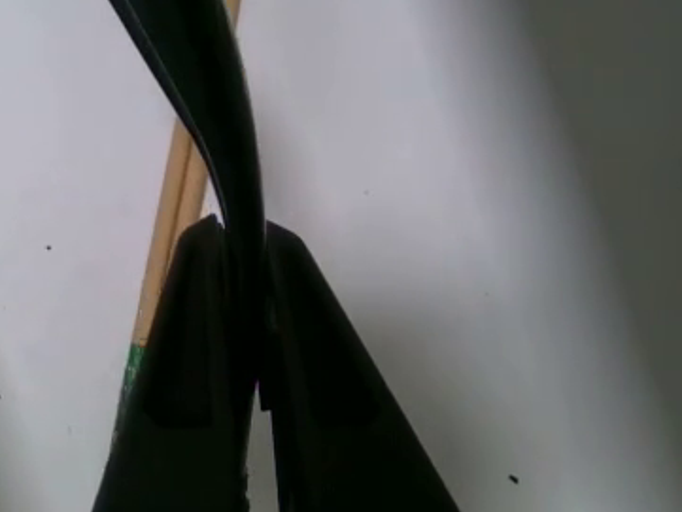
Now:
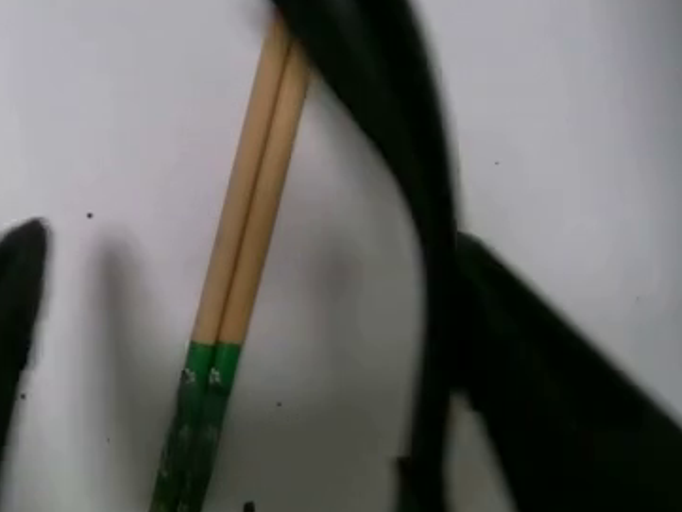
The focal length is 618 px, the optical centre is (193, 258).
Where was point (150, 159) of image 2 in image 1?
[95, 202]
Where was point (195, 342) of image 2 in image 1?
[137, 347]
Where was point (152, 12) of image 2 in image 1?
[92, 89]
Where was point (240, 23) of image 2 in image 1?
[160, 95]
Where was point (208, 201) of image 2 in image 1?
[142, 233]
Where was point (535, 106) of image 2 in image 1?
[387, 148]
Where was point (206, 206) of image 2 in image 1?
[141, 237]
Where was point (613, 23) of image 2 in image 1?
[439, 83]
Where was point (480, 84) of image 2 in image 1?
[345, 133]
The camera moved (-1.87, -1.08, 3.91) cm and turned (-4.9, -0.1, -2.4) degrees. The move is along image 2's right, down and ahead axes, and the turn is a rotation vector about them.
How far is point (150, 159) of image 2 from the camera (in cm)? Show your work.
Match in image 1: (95, 202)
Lens distortion: small
Corrected for the turn = (95, 202) rotated by (4.9, 0.1, 2.4) degrees = (99, 144)
Parallax in x = 99 - 150 = -51 px
Pixels from centre = 99 - 193 = -94 px
Depth = (focal length * move right - pixels from centre * move ahead) / parallax = (618 * (-1.87) - (-94) * 3.91) / (-51) = (-1155.66 - (-367.54)) / (-51) = -788.12 / (-51) = 15.5 cm
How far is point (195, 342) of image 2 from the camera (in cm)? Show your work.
Match in image 1: (137, 347)
Lens distortion: small
Corrected for the turn = (137, 347) rotated by (4.9, 0.1, 2.4) degrees = (136, 291)
Parallax in x = 136 - 195 = -59 px
Pixels from centre = 136 - 193 = -57 px
Depth = (focal length * move right - pixels from centre * move ahead) / parallax = (618 * (-1.87) - (-57) * 3.91) / (-59) = (-1155.66 - (-222.87)) / (-59) = -932.79 / (-59) = 15.8 cm
